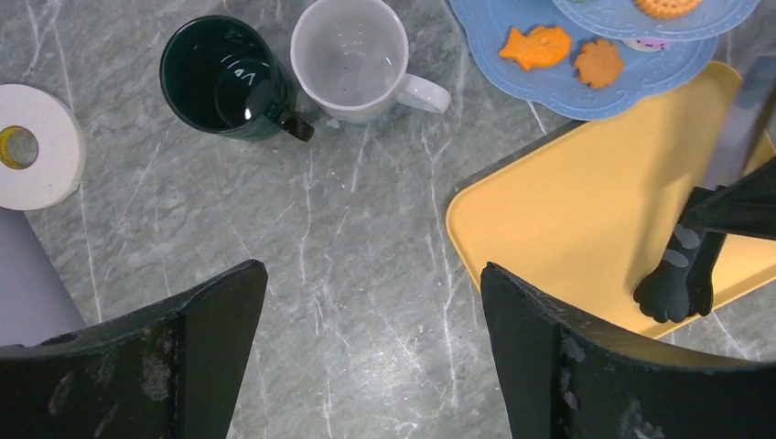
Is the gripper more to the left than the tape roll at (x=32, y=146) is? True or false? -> False
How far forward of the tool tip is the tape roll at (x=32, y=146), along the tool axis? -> 21.8 centimetres
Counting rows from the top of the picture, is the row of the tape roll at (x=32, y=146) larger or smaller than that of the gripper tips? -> Smaller
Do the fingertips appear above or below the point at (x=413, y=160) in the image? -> Below
